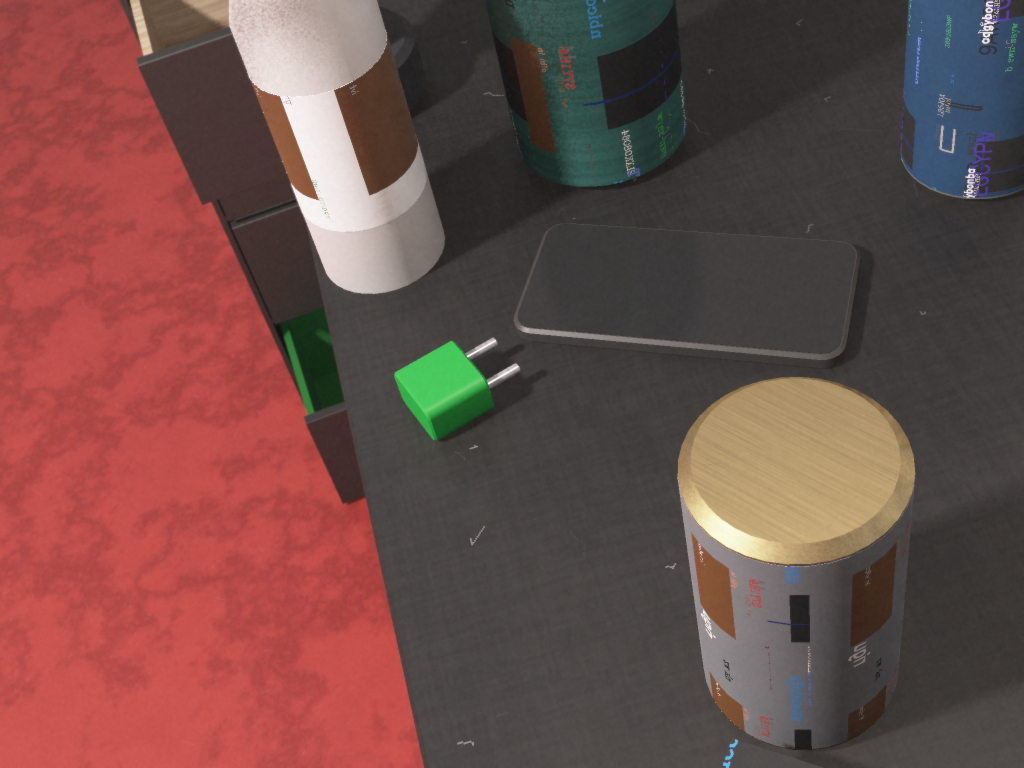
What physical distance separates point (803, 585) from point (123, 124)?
1.96 meters

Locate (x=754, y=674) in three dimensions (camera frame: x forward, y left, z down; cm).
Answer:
(41.9, -7.5, 9.0)

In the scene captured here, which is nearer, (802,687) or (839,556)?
(839,556)

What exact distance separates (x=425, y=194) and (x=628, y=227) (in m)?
0.09

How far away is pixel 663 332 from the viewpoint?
22.60 inches

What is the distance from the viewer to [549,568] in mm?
517

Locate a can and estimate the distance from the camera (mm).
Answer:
(798, 556), 364 mm

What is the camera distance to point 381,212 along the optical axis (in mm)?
596

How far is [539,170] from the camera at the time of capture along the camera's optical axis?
0.65 meters

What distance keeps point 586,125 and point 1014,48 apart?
0.18 meters

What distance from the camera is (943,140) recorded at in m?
0.58

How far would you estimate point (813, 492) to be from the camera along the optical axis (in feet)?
1.23

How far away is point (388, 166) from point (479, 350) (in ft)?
0.29

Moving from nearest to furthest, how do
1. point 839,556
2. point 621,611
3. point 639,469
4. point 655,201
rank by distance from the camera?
point 839,556
point 621,611
point 639,469
point 655,201

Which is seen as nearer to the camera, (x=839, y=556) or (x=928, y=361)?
(x=839, y=556)

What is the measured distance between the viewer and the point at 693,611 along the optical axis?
495 mm

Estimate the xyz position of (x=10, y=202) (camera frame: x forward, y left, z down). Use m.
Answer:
(2.065, 0.764, -0.277)

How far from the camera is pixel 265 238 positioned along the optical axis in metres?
1.46
